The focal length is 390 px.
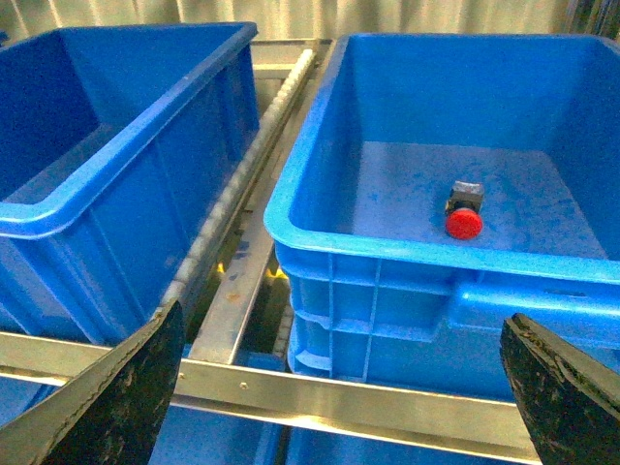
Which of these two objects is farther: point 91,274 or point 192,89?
point 192,89

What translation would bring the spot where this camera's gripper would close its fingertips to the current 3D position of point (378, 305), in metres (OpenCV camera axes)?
(0.032, 0.019, 0.130)

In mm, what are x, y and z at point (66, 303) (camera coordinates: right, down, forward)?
(-186, 51, 291)

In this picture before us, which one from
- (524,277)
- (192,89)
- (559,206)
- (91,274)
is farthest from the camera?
(559,206)

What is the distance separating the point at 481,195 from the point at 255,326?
0.309 m

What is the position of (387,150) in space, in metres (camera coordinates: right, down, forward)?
(0.124, -0.138, 0.619)

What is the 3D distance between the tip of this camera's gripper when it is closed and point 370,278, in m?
0.114

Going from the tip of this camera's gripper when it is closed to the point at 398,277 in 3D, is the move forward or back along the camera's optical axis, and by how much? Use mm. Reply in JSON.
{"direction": "forward", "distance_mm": 105}

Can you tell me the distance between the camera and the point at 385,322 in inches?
9.55

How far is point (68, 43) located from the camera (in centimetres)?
64.8

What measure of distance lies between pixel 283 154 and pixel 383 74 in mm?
197

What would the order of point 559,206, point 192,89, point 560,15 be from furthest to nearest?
point 560,15 > point 559,206 > point 192,89

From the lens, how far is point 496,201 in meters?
0.505

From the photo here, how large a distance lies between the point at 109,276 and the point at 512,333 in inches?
11.49

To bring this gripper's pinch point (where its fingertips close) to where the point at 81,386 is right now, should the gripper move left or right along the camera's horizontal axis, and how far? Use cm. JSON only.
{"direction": "left", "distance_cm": 4.9}

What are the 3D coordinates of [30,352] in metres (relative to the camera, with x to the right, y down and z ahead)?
(-0.257, 0.107, 0.350)

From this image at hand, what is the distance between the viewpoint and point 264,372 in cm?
29.8

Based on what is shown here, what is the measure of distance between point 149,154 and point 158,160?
15 mm

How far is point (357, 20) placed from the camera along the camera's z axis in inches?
41.53

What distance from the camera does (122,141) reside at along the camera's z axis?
30.1 cm

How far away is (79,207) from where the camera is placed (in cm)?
25.3

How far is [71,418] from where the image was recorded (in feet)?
0.205

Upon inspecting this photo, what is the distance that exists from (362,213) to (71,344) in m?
0.347

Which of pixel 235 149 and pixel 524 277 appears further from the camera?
pixel 235 149

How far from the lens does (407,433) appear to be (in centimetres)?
30.7

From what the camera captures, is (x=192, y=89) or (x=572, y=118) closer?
(x=192, y=89)
